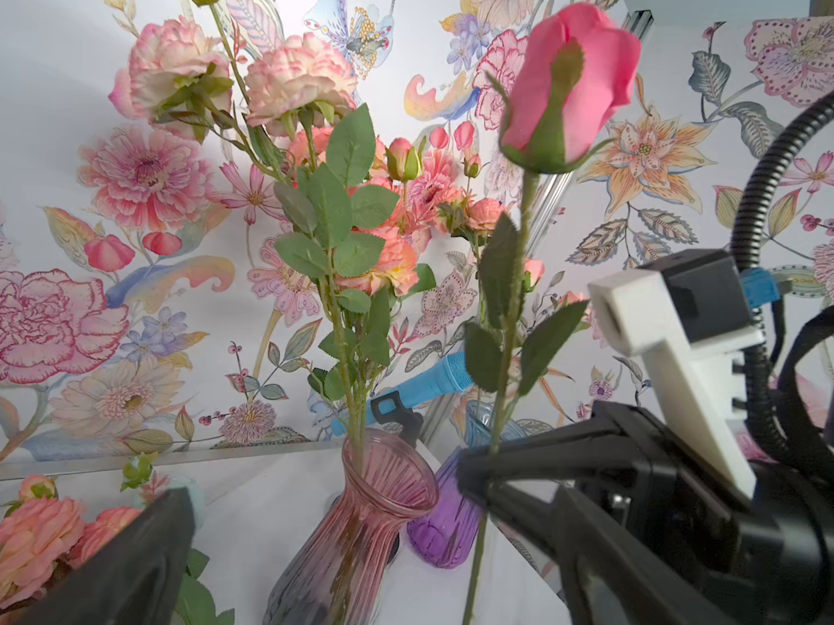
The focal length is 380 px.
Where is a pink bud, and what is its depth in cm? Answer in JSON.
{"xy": [111, 254], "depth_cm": 41.0}
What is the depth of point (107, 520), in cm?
30.3
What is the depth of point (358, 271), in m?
0.281
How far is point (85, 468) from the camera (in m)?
0.464
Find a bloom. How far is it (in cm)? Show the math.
Location: (22, 328)
Edges: (22, 274), (28, 383)
Apparent span = sqrt((28 - 22)**2 + (383 - 274)**2) = 109 px
Actual span ~ 11.9 cm
Distance from the camera = focal length * actual span / apparent span = 380 * 11.9 / 109 = 41.5 cm
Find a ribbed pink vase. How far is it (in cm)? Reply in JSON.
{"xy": [324, 594], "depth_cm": 34.3}
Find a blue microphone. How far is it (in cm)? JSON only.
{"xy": [447, 378], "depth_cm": 48.5}
